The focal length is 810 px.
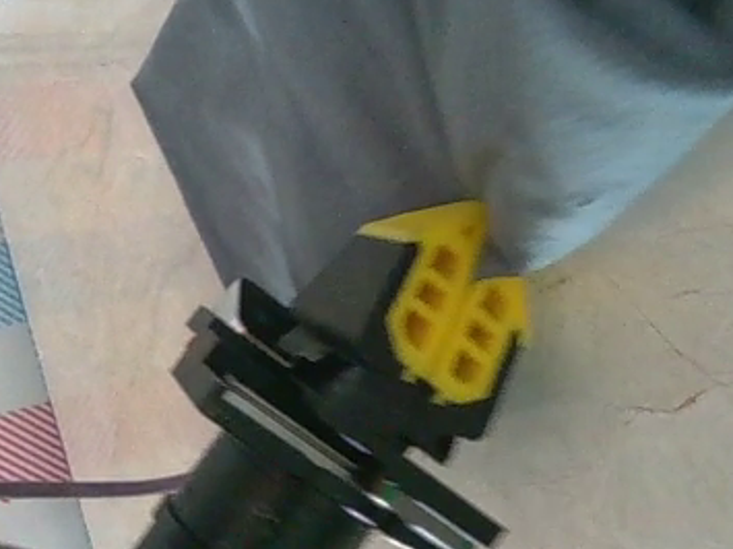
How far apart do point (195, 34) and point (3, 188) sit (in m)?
0.452

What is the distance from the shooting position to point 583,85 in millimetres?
201

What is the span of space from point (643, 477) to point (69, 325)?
0.536m

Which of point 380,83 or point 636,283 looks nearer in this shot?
point 636,283

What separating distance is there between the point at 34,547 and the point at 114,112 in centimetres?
47.9

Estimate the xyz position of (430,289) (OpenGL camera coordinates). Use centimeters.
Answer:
(1.8, -0.5, -23.2)

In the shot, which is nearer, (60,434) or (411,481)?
(411,481)

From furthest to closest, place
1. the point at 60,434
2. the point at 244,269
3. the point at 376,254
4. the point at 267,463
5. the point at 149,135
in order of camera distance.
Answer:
the point at 60,434
the point at 149,135
the point at 244,269
the point at 376,254
the point at 267,463

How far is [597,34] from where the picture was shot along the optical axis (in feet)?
0.652

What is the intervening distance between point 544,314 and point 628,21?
10.0 centimetres

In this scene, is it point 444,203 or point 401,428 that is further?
point 444,203

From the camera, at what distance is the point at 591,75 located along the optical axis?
0.199m

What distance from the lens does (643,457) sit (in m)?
0.246

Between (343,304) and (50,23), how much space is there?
0.443 m

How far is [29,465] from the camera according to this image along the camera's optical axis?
78.3 centimetres

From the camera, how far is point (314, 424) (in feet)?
0.713

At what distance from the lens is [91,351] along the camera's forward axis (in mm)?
632

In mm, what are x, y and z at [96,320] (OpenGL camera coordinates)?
(-210, -36, -614)

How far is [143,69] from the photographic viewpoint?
1.376 feet

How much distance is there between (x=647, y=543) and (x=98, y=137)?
433 millimetres

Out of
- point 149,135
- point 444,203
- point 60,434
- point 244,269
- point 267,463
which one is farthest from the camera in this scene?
point 60,434

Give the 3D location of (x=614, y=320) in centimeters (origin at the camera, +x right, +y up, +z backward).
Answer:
(7.4, -1.4, -24.8)

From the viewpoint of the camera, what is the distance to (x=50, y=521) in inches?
30.59
